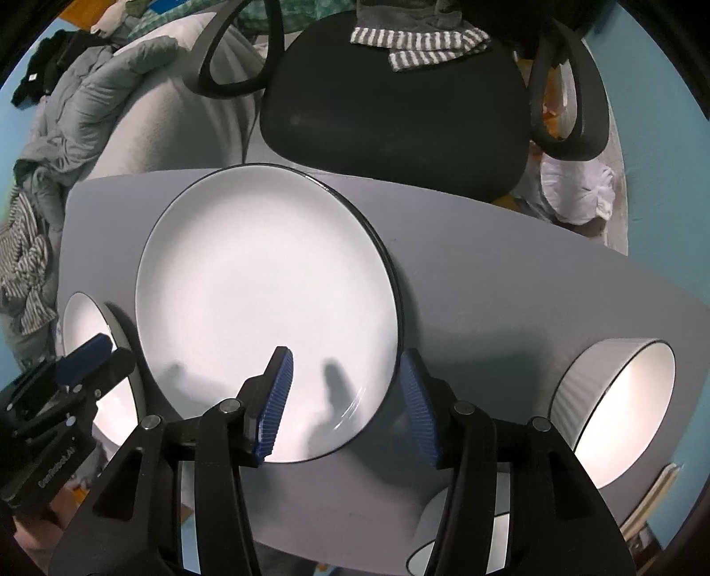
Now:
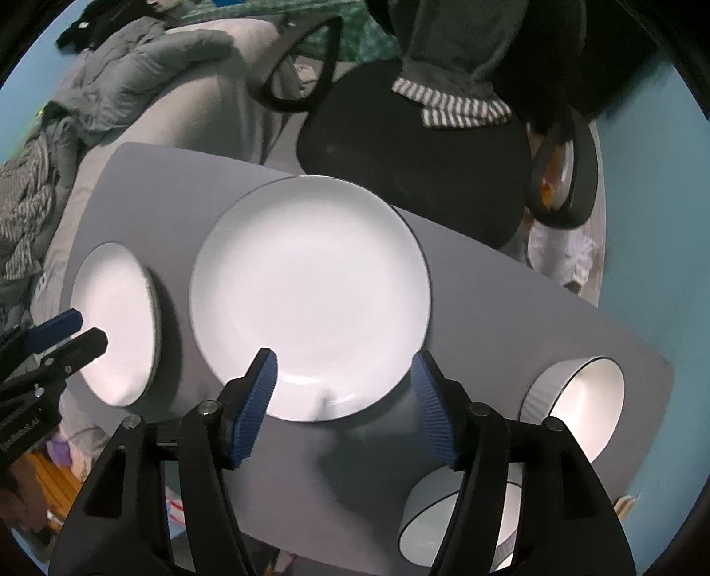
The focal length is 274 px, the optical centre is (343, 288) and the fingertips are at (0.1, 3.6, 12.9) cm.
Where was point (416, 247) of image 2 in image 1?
[364, 232]
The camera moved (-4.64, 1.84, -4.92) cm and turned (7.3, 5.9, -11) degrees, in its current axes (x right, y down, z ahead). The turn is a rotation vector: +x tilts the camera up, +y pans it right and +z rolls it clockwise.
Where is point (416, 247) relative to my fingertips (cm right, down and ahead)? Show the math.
In image 1: (364, 232)
Lens distortion: small
With the camera's turn undone = (364, 232) rotated by (-7.3, -5.9, 11) degrees = (343, 270)
Parallax in x = 343 - 416 = -73 px
Pixels from centre = 343 - 343 = 0 px
Depth = (focal length * move right - pixels from centre * move ahead) / parallax = (274 * (-4.64) - 0 * (-4.92)) / (-73) = (-1271.36 - 0) / (-73) = -1271.36 / (-73) = 17.4 cm
Right of the camera ≈ 4.8 cm
Down from the camera ≈ -2.6 cm
From the fingertips = (right, down, depth) - fingertips = (4.8, -2.6, 17.4) - (0.1, 3.6, 12.9) = (4.7, -6.2, 4.5) cm
Is that point where the fingertips would close? no
